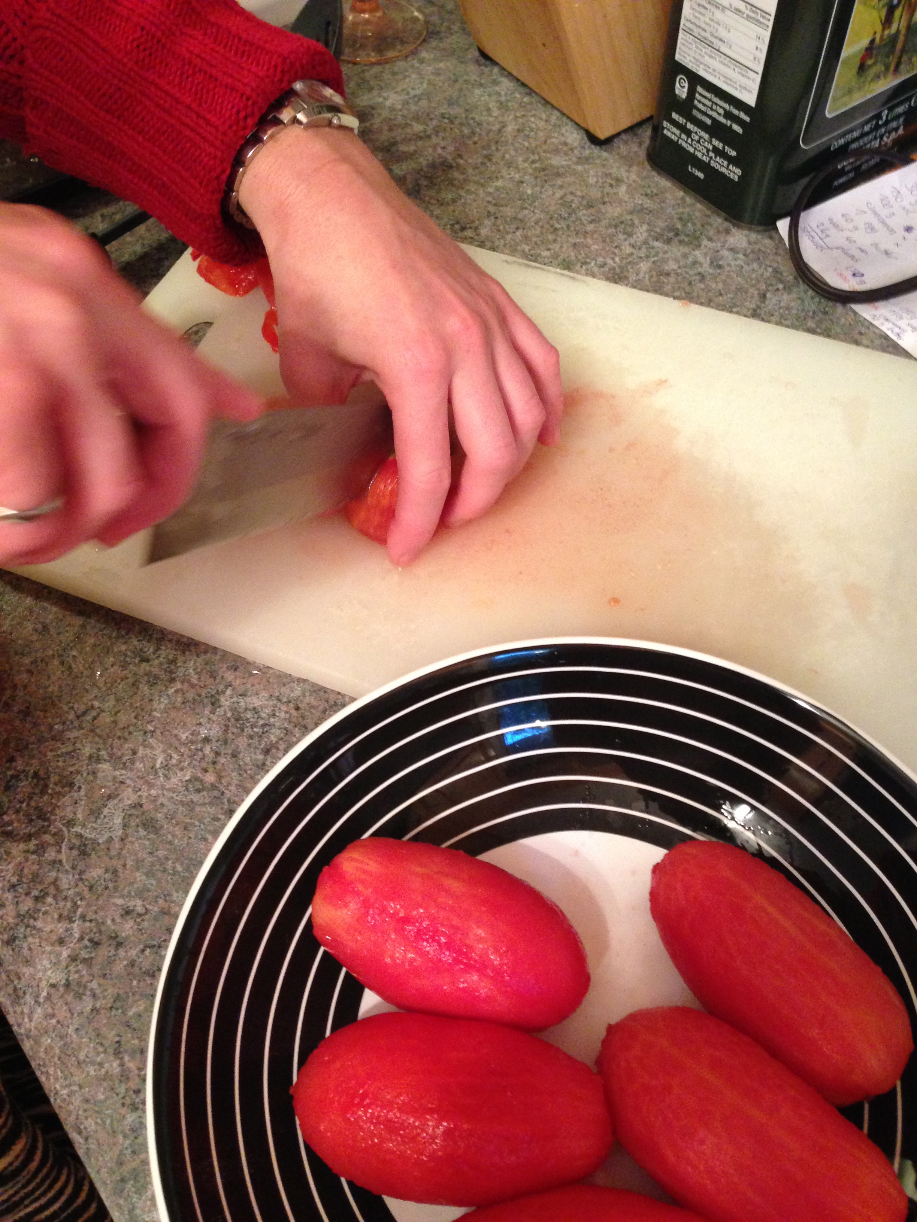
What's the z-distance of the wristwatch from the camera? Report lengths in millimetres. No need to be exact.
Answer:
about 375 mm
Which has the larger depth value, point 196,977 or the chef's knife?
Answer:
the chef's knife
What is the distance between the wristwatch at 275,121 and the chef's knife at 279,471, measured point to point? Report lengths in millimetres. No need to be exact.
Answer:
about 136 mm
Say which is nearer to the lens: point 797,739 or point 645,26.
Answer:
point 797,739
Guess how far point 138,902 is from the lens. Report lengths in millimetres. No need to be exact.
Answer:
about 327 mm
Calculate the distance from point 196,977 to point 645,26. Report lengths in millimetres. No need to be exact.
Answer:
about 414 mm
